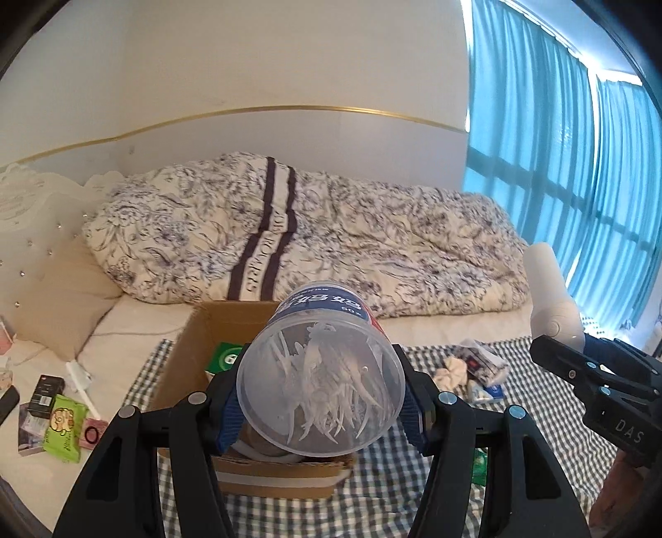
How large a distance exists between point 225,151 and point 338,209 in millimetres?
721

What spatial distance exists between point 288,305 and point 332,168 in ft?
4.075

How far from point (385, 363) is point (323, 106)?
1.311 meters

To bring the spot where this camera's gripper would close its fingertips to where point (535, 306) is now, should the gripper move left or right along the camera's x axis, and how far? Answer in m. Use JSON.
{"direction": "right", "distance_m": 0.150}

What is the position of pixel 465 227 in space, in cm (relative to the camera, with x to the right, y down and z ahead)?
(50.9, -19.7, 78.0)

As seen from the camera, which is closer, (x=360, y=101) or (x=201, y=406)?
(x=201, y=406)

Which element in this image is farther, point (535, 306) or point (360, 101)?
point (360, 101)

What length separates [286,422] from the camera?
3.27 inches

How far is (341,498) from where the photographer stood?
26.3 cm

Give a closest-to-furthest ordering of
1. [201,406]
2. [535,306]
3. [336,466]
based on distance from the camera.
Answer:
[201,406] → [535,306] → [336,466]

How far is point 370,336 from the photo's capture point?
8.0 cm

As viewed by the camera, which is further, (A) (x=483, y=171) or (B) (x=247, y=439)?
(A) (x=483, y=171)

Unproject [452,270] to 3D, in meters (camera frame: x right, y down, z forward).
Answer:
(0.388, -0.039, 0.680)

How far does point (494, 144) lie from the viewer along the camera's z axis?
1.128 meters

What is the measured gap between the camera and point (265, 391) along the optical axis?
0.269 feet

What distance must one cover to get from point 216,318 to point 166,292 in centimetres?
30.0

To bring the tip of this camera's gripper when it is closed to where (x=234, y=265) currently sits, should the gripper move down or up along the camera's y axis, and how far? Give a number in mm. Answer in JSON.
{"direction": "up", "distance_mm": 83}

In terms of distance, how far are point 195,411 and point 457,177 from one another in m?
1.540

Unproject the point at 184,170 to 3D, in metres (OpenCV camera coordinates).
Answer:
(-0.501, -0.415, 0.772)

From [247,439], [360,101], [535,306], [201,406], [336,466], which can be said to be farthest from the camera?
[360,101]

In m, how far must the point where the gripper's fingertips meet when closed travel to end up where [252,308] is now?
0.311

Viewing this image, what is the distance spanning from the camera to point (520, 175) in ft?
3.935

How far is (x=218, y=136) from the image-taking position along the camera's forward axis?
1.082 metres

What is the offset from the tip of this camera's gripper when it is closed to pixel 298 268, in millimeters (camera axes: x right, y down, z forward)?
(-61, -76, 552)

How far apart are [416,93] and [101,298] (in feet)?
5.271

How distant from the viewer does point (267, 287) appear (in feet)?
2.043

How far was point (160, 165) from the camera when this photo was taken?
3.677 feet
